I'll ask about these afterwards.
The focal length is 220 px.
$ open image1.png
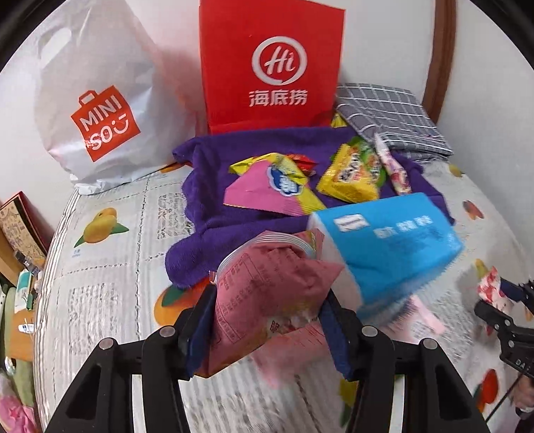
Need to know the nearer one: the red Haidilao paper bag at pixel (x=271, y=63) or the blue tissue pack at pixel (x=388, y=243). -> the blue tissue pack
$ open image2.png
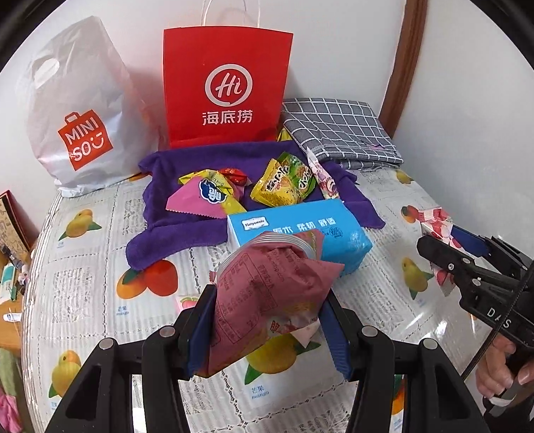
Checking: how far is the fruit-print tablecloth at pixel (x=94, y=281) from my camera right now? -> roughly 20 cm
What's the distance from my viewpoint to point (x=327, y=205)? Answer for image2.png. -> roughly 27 cm
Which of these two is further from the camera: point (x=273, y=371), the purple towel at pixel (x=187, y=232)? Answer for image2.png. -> the purple towel at pixel (x=187, y=232)
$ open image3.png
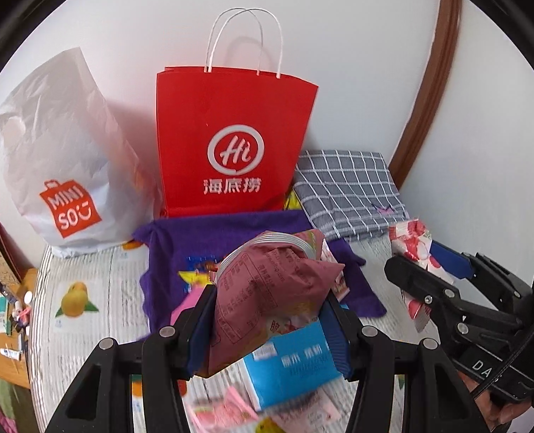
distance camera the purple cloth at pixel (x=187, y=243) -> roughly 35 cm
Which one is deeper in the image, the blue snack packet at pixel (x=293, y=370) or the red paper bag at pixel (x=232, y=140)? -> the red paper bag
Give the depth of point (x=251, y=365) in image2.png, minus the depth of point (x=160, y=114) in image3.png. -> -6 cm
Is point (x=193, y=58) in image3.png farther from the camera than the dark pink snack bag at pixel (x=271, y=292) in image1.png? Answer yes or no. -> yes
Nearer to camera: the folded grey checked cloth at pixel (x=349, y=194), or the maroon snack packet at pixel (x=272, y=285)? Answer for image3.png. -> the maroon snack packet
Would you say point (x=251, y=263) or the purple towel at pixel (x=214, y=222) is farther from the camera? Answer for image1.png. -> the purple towel at pixel (x=214, y=222)
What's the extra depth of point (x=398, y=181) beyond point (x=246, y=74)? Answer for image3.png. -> roughly 43 cm
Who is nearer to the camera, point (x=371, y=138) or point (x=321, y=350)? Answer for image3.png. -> point (x=321, y=350)
